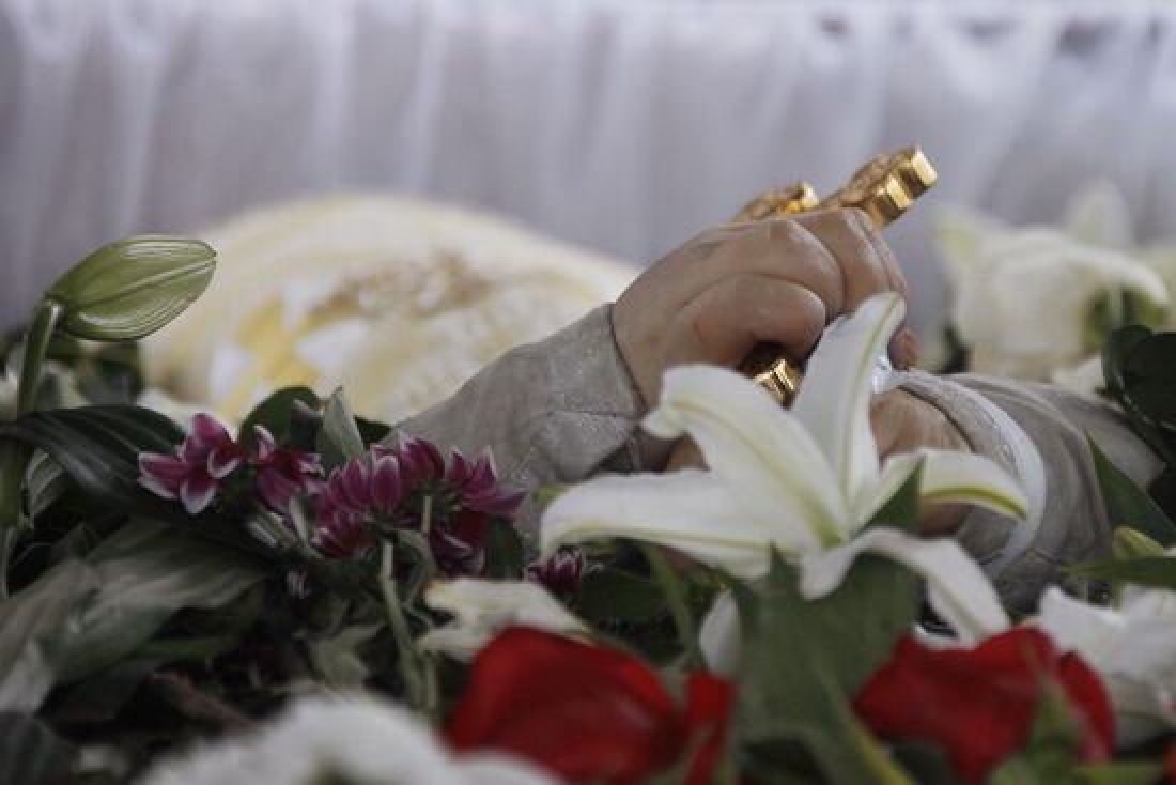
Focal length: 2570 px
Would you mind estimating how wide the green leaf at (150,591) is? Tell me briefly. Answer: Best guess: 0.036 m.
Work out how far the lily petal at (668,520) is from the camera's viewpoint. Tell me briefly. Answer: Roughly 0.836 m from the viewpoint.
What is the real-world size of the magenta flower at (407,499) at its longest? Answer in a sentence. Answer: I'd guess 0.076 m.
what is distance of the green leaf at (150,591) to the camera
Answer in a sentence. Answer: I'd say 0.924 m.
